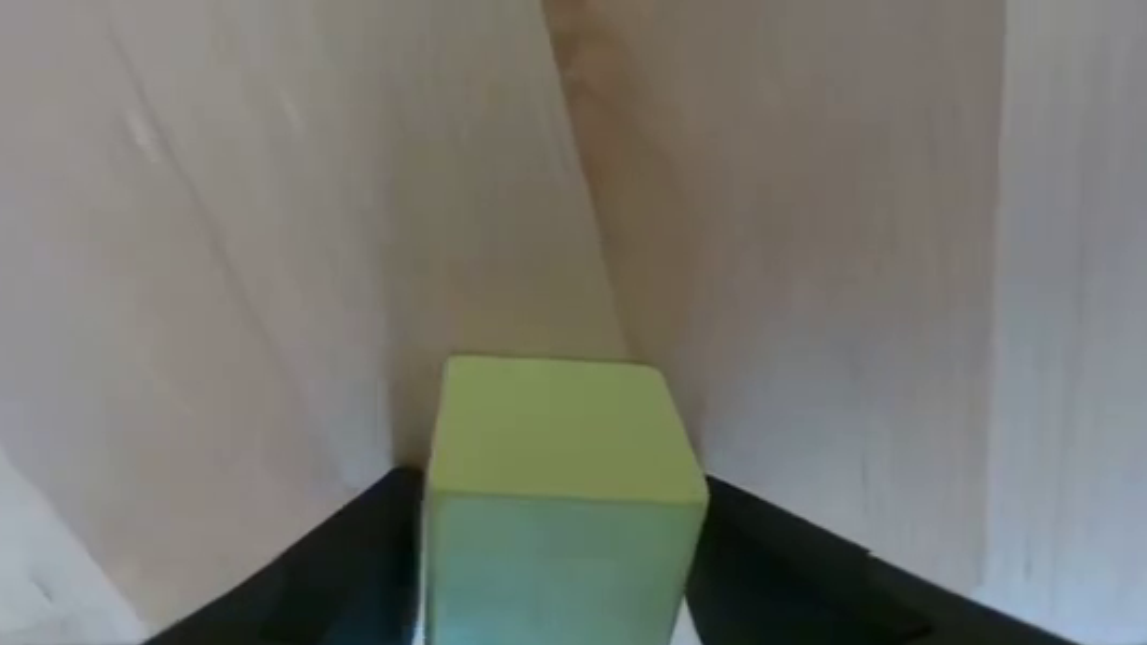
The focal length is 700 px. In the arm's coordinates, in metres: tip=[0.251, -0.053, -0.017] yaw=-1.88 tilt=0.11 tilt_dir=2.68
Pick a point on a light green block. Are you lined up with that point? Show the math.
Light green block: at (557, 518)
Where the gripper would land: (551, 506)
Error right in the picture ≈ -0.002 m
Error up in the picture ≈ 0.017 m
Picture right, in the arm's axes = (cos(yaw), sin(yaw)) = (cos(-1.88), sin(-1.88)) = (-0.304, -0.953)
Picture up, in the arm's axes = (-sin(yaw), cos(yaw)) = (0.953, -0.304)
Move = error right × picture right + error up × picture up = -0.002 × (-0.304, -0.953) + 0.017 × (0.953, -0.304) = (0.017, -0.003) m
Target = tip + move = (0.251, -0.053) + (0.017, -0.003) = (0.268, -0.056) m
Length of the move = √(0.017² + (-0.003)²) = 0.017 m
Lined up (within 0.02 m)? 0.017 < 0.02, so yes
